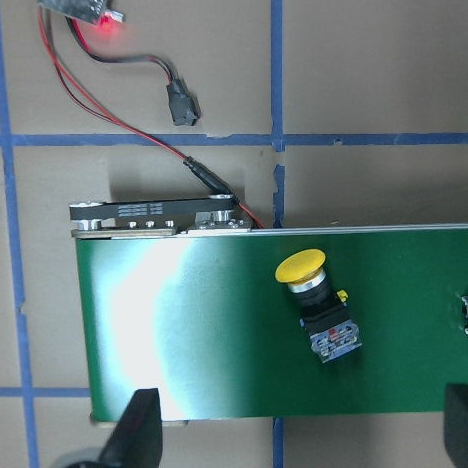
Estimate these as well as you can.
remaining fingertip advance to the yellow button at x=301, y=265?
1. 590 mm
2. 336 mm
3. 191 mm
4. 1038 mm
3
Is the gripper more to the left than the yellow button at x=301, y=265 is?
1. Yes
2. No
1
